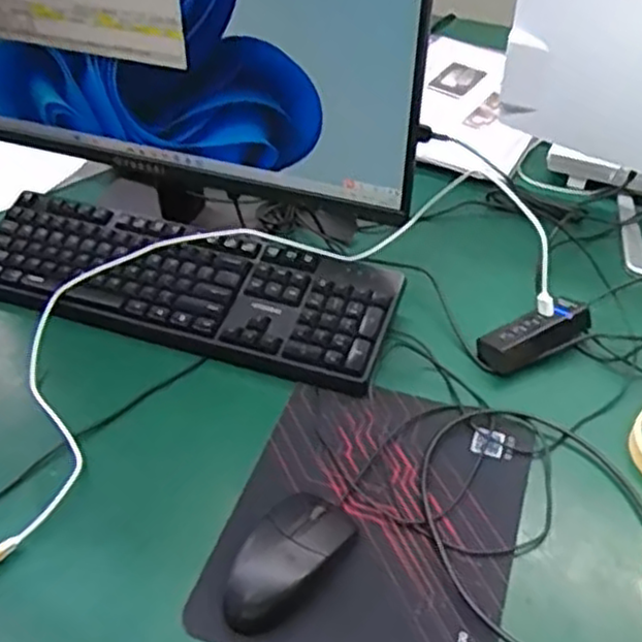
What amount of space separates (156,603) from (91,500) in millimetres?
107

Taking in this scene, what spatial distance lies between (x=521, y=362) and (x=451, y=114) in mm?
442

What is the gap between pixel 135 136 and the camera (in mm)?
724

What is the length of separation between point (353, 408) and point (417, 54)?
0.30 metres

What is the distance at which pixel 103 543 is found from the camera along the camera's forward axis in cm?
56.7

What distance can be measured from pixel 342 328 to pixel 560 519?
0.25 meters

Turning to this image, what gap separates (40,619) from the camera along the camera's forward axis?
52.6cm

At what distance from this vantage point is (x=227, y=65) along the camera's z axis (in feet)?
2.10

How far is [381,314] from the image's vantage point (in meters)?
0.69

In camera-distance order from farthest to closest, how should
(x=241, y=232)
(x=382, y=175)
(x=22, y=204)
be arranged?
(x=22, y=204)
(x=241, y=232)
(x=382, y=175)

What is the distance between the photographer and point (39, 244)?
79.0 cm

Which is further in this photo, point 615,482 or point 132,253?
point 132,253

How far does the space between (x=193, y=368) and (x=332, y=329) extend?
0.450ft

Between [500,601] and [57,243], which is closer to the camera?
[500,601]

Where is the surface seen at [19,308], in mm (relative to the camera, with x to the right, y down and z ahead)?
(-319, -13, 789)

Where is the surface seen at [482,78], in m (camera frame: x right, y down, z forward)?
(0.231, -0.345, 1.069)

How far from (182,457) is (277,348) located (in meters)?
0.13

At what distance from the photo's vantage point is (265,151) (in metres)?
0.68

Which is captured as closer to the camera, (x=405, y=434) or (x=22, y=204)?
(x=405, y=434)

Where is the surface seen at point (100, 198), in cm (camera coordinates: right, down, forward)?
(-27.1, -15.0, 91.9)

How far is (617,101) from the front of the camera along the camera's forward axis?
79.5 cm

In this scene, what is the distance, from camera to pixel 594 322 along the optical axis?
705 mm

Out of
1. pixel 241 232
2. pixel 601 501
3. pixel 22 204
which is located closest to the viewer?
pixel 601 501
